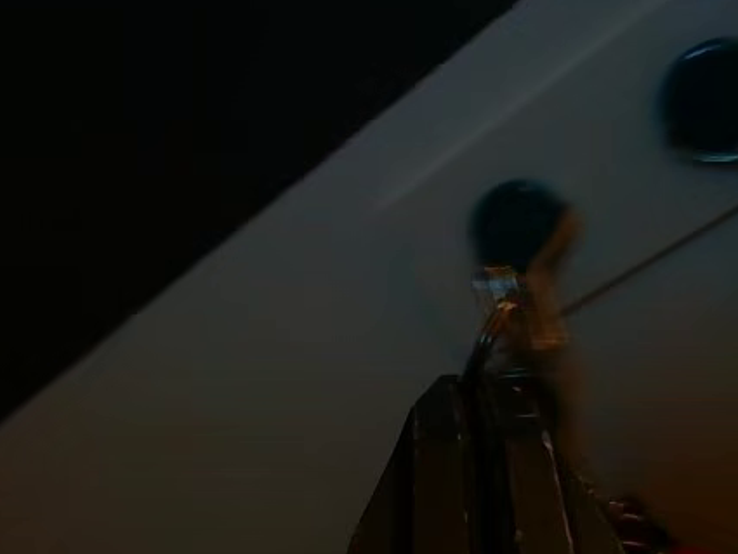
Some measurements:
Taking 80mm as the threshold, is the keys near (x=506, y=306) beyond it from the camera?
yes
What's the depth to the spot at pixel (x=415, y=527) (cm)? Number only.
7.4
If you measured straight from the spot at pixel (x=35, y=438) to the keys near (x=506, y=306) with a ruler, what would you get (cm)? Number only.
14.0
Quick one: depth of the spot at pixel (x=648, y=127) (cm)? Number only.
13.5
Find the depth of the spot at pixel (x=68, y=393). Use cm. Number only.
19.3
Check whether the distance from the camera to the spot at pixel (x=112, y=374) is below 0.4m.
yes
